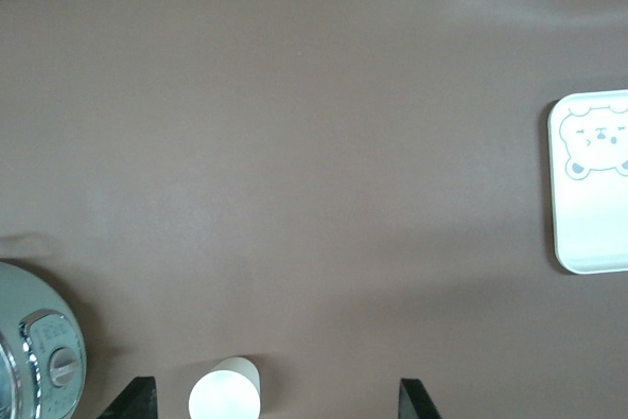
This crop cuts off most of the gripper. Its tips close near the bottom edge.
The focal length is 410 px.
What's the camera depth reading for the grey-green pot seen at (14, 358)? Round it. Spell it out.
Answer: thirty-nine centimetres
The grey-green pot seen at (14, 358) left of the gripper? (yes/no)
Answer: yes
